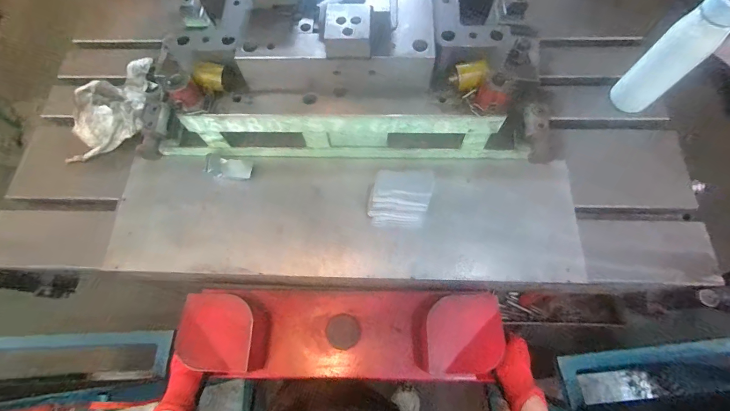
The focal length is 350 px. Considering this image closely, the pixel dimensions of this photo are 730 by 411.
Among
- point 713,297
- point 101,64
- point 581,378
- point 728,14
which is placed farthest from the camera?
point 581,378

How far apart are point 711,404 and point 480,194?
1.052 m

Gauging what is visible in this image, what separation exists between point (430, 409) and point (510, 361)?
0.773 metres

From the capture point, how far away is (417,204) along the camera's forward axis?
52.8cm

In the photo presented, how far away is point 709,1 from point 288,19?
1.949 feet

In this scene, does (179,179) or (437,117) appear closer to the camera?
(437,117)

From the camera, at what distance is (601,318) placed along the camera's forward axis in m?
0.757

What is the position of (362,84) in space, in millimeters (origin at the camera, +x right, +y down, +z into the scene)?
(-4, -179, 511)

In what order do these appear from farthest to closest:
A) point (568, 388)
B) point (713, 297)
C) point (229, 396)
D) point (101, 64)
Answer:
1. point (229, 396)
2. point (101, 64)
3. point (568, 388)
4. point (713, 297)

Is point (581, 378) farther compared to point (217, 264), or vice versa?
point (581, 378)

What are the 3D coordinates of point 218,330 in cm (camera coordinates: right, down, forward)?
(-23.0, 19.7, 54.5)

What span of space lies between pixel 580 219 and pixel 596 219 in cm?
2.5

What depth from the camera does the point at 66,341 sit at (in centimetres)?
81.7

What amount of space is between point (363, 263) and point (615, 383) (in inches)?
47.89

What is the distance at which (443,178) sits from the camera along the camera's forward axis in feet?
1.984

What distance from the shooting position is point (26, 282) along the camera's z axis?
61.9 centimetres

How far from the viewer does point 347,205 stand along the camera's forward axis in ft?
1.965

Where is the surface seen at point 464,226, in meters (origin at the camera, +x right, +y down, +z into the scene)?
(0.170, 0.035, 0.587)

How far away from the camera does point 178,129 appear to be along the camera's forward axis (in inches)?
24.90

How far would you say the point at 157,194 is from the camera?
2.003 ft

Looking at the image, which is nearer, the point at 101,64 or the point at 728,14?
the point at 728,14

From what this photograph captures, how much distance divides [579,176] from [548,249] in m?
0.190

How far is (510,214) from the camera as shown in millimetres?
580
